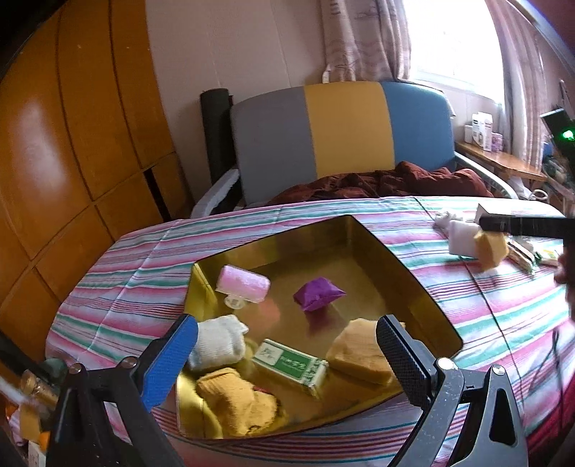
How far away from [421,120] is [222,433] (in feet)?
4.10

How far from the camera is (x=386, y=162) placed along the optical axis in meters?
0.89

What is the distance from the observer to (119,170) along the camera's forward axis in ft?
2.50

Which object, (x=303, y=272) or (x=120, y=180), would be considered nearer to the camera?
(x=303, y=272)

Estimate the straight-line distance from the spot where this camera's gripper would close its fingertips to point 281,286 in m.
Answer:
0.20

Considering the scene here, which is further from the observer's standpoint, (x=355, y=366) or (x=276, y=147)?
(x=276, y=147)

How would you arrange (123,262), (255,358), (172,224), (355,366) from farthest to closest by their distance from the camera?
1. (172,224)
2. (123,262)
3. (255,358)
4. (355,366)

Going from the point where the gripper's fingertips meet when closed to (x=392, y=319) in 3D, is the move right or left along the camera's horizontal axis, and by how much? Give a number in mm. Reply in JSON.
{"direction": "right", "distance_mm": 53}

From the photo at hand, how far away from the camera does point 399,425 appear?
0.461ft

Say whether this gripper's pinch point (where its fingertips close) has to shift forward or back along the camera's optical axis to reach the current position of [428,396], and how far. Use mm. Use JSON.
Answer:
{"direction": "back", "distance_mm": 77}

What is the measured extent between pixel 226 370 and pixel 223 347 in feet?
0.14

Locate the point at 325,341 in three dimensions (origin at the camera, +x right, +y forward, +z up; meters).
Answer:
(0.047, 0.244, -0.106)

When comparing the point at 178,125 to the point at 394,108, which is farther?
the point at 178,125

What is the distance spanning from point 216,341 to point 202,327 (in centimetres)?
2.1

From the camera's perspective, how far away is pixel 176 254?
0.47 meters

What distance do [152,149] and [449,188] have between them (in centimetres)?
140.5

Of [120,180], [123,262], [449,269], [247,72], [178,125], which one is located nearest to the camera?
[449,269]

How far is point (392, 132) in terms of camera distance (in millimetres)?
825

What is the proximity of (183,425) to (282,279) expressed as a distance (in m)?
0.25

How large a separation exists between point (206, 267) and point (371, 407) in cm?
31.0

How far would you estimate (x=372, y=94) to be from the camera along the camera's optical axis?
0.78 m

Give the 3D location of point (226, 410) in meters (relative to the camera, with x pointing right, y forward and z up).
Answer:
(-0.049, 0.144, -0.132)

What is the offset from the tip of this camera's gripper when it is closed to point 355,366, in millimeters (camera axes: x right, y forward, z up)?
(64, 47, -71)

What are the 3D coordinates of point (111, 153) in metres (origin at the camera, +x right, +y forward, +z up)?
(-0.798, 0.699, 0.451)

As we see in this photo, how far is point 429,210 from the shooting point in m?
0.42

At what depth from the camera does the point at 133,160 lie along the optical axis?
854 mm

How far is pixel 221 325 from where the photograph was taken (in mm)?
231
